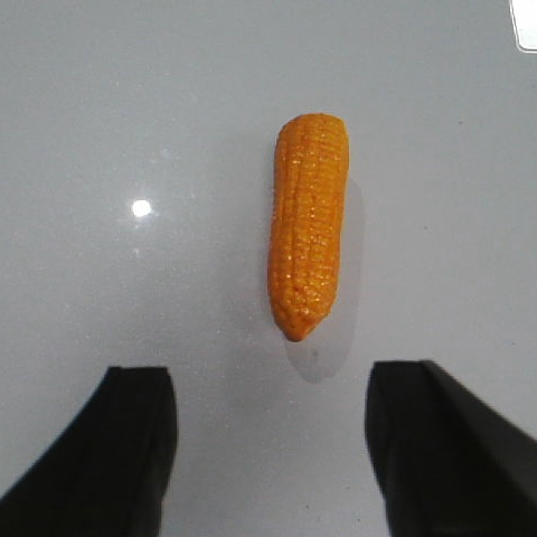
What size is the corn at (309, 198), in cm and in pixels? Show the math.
Real size ~ 13.1 cm
Opposite edges: (299, 341), (315, 114)
Apparent size = sqrt((315 - 299)**2 + (341 - 114)**2) = 228 px
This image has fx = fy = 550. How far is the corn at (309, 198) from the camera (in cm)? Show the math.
Depth = focal length * real size / apparent size = 550 * 13.1 / 228 = 31.6 cm
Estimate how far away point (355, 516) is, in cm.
26.9
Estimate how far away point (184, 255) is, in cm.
33.1
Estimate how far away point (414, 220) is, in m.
0.339
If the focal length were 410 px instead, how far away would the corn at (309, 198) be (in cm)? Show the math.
Depth = focal length * real size / apparent size = 410 * 13.1 / 228 = 23.6 cm
